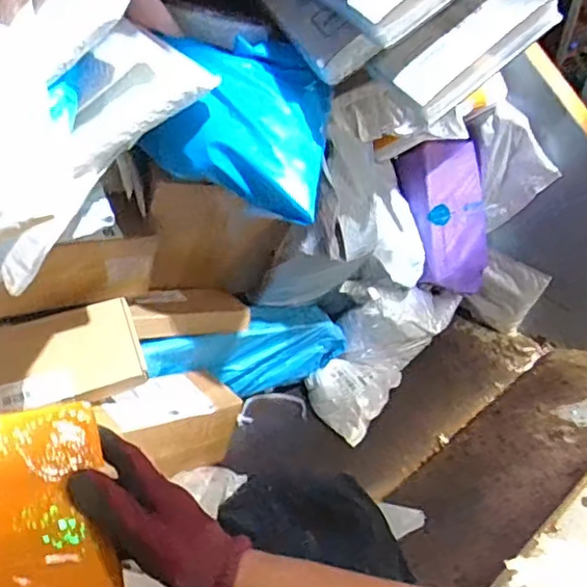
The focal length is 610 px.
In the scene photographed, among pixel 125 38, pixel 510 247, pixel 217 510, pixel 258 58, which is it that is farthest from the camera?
pixel 510 247

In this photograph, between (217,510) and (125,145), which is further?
(217,510)

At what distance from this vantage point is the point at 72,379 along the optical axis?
61.4 cm

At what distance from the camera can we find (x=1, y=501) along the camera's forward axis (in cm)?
37.2

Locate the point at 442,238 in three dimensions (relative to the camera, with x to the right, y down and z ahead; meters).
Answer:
(0.209, -0.077, 0.865)

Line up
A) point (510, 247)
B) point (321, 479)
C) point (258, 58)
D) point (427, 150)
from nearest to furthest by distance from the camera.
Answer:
point (258, 58) → point (321, 479) → point (427, 150) → point (510, 247)

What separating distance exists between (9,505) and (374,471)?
527 mm

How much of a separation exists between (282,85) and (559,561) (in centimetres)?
54.0

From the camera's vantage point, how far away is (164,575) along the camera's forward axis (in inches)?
15.06

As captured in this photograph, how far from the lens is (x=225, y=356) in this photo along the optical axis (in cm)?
79.3

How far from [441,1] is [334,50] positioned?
97 millimetres

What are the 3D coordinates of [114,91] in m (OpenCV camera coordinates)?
(-0.141, -0.158, 0.490)

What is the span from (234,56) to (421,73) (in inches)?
6.78

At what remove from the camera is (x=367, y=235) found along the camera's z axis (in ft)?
2.443

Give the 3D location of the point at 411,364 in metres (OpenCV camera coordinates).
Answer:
(0.178, 0.106, 0.919)

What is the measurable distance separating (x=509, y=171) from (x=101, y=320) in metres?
0.602

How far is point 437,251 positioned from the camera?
0.865m

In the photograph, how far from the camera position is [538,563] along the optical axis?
0.602m

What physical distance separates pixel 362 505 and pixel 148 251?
1.251 feet

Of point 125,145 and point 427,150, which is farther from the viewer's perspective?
point 427,150

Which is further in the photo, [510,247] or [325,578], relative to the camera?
[510,247]

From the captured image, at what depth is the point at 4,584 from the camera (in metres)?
0.361

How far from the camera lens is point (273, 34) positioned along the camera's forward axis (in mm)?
602
